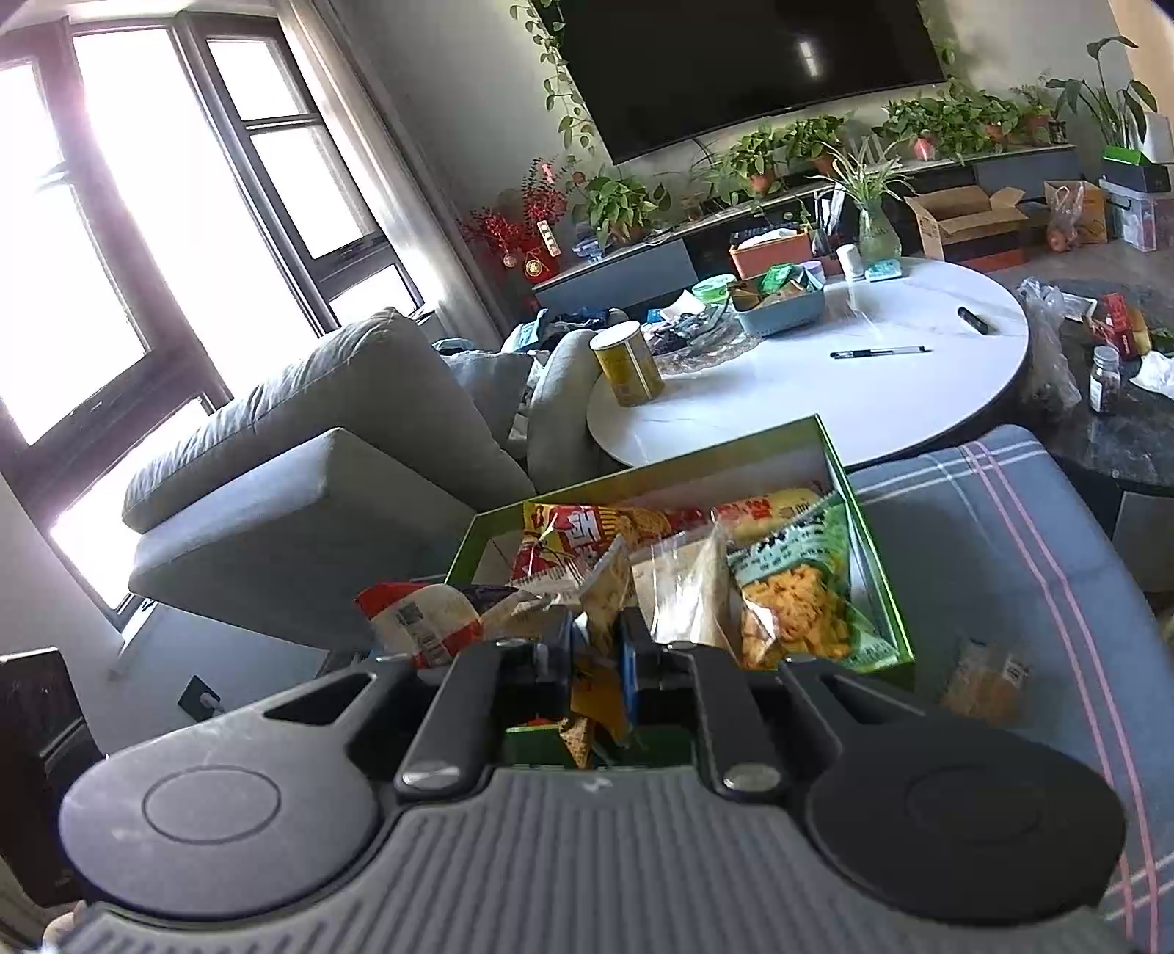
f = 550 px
Does the yellow canister at [621, 349] fit in 3.7 centimeters of space side to side? Write 1 for yes and 0 for no. 0
Work out how long the yellow canister at [621, 349] is. Report lengths in cm. Reply in plain English. I'd say 12.0 centimeters.
Give me the direct distance from the green box at [792, 455] to the yellow canister at [621, 349]. Report lengths in cm. Reply in plain English. roughly 46.8 centimeters
